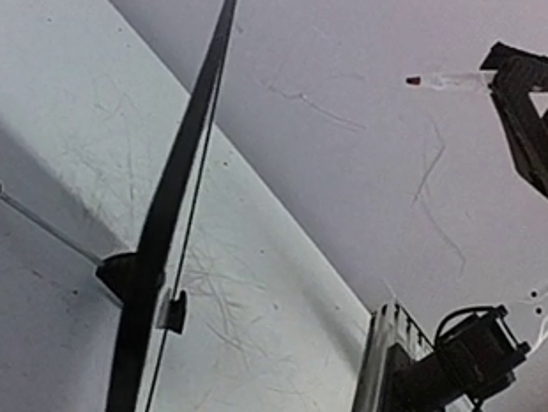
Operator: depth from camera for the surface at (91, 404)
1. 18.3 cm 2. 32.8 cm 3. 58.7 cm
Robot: 2.
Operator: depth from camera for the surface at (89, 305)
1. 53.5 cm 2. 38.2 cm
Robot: 2.
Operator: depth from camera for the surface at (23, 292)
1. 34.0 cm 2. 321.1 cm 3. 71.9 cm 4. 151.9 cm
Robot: 1.
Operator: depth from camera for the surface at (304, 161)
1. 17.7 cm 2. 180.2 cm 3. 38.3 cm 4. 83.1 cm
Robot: 4.
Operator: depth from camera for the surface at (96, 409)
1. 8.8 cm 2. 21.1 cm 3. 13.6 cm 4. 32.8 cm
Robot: 4.
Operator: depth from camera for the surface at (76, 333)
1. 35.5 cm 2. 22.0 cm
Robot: 1.
